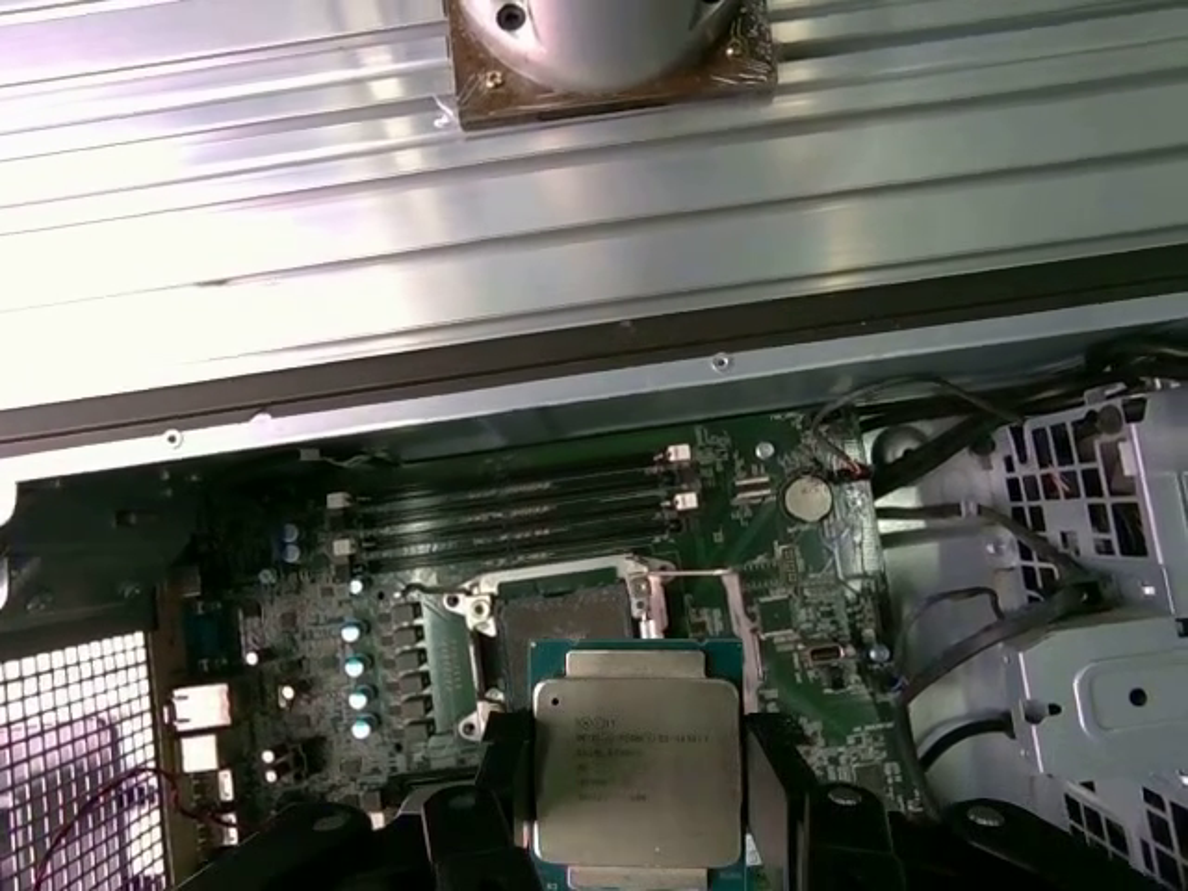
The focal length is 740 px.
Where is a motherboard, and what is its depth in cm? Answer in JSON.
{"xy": [381, 589], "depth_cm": 32.5}
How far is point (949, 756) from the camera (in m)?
0.326
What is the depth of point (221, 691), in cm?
29.4
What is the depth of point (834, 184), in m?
0.362
